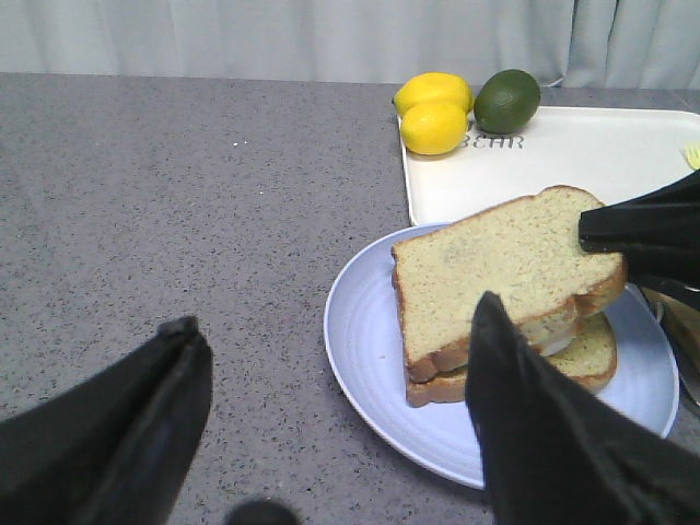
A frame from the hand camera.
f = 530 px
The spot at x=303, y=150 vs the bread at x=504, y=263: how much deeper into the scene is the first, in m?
0.252 meters
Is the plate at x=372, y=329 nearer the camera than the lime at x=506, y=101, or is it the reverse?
The plate
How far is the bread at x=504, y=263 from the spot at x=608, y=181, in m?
0.281 meters
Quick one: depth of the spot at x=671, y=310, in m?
0.393 meters
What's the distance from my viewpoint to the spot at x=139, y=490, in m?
0.081 meters
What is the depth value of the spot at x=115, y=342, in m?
0.375 meters
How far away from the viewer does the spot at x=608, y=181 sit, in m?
0.554 meters
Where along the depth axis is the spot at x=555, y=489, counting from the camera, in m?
0.079 meters
